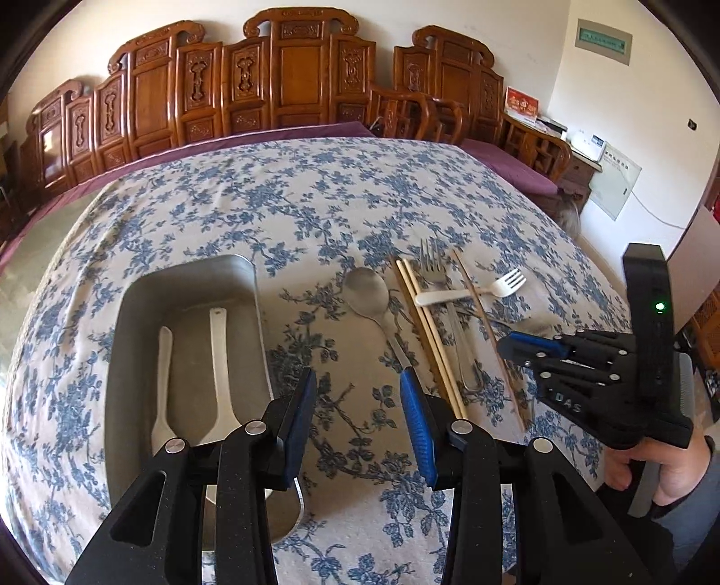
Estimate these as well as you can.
Q: The spot at column 138, row 399 — depth (inches)?
A: 6 inches
Q: Please give distance of the spot at column 515, row 159 from the spot at column 304, row 316. [inches]
A: 56 inches
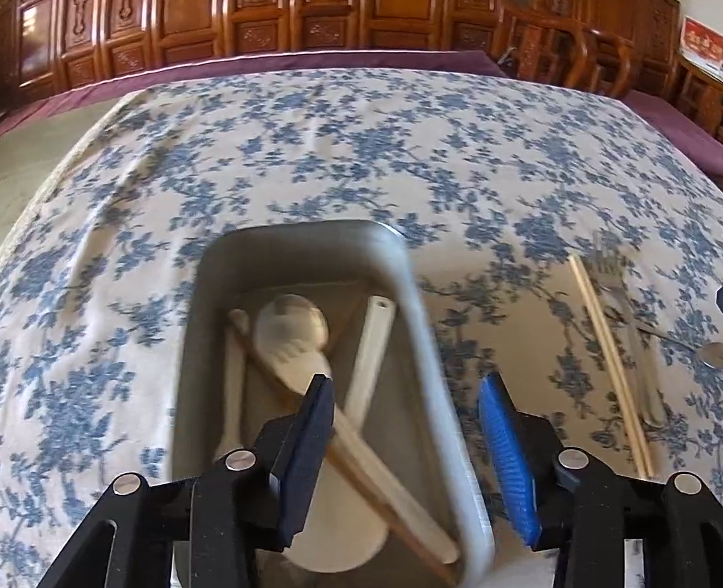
Q: The spot at column 96, row 296 — depth (inches)?
A: 10 inches
Q: Please give distance of the spot at column 565, row 351 from the spot at column 509, row 271. [inches]
A: 3 inches
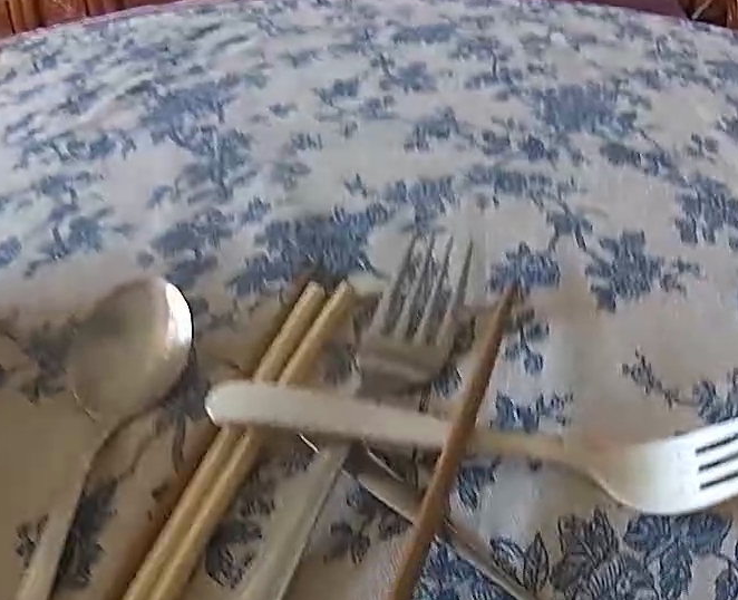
Q: The spot at column 467, row 315 — depth (inches)?
A: 9 inches
Q: Please give distance of the spot at column 522, row 299 from the spot at column 61, row 203. [inches]
A: 9 inches
